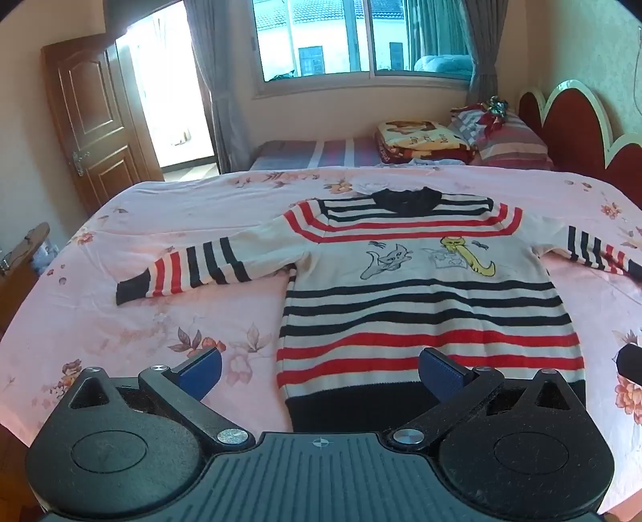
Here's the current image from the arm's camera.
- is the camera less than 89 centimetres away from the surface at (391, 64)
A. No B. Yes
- A
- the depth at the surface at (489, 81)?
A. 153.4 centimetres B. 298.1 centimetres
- A
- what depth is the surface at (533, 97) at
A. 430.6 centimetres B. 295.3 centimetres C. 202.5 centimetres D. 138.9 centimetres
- D
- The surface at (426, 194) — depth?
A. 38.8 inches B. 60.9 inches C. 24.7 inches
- C
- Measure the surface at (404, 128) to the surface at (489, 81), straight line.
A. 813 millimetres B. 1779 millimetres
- A
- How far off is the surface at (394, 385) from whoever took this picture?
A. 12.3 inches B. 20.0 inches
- A
